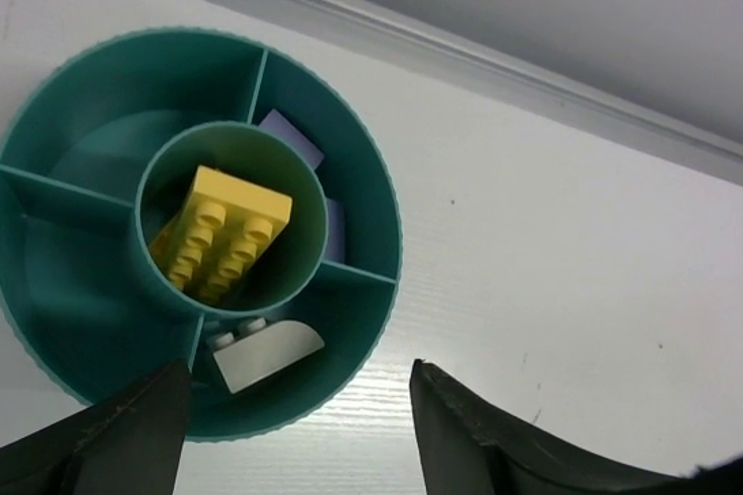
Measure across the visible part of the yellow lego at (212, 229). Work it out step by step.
True size ≈ 3.0 cm
Edge pixels: (181, 210), (257, 257)
Size in pixels = √((257 − 181)² + (257 − 210)²) = 89 px
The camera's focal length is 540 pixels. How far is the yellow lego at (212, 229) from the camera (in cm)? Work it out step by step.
Distance = focal length × true size ÷ size in pixels = 540 × 3.0 ÷ 89 = 18.2 cm
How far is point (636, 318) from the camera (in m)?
0.403
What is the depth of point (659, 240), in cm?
41.9
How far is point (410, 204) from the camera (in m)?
0.332
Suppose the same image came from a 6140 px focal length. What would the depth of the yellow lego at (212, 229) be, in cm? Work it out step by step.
Distance = focal length × true size ÷ size in pixels = 6140 × 3.0 ÷ 89 = 207.0 cm
